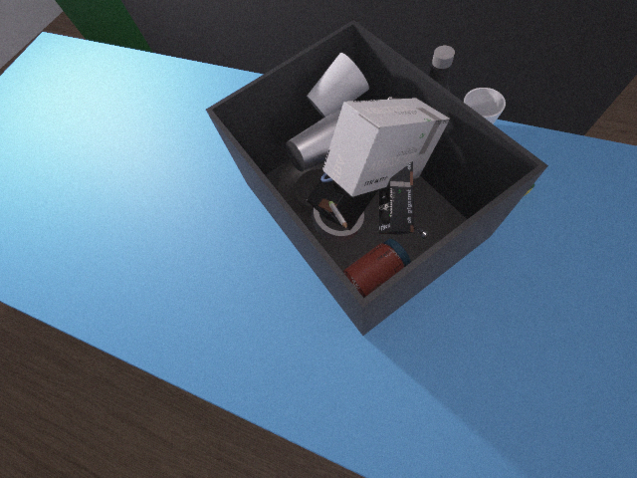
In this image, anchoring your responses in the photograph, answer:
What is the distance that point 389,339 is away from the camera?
1.921ft

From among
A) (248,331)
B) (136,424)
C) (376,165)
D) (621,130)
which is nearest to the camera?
(376,165)

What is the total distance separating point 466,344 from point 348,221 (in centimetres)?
28.1

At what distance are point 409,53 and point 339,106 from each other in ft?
2.06

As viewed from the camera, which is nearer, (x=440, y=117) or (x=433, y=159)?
(x=440, y=117)

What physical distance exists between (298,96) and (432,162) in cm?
27.8

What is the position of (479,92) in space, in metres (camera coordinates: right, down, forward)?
(0.317, -0.289, 0.678)

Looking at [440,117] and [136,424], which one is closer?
[440,117]

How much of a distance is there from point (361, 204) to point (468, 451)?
41.1 centimetres

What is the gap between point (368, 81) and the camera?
655 millimetres

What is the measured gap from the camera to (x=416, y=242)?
64.7 centimetres

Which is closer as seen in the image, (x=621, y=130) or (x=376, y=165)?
(x=376, y=165)

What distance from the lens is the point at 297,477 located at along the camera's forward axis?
1.22m

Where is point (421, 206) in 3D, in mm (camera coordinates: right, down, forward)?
(202, -64, 676)

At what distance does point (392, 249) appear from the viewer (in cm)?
58.2

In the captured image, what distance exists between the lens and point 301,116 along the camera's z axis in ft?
2.23

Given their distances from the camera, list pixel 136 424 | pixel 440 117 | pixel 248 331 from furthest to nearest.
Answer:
pixel 136 424 → pixel 248 331 → pixel 440 117

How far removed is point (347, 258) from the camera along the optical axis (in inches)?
25.60

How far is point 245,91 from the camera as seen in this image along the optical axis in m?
0.56

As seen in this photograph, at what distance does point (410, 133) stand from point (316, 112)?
0.30 m

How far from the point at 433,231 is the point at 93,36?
8.690 ft

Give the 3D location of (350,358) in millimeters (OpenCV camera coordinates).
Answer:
(55, 201, 581)

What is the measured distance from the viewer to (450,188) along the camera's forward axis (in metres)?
0.64
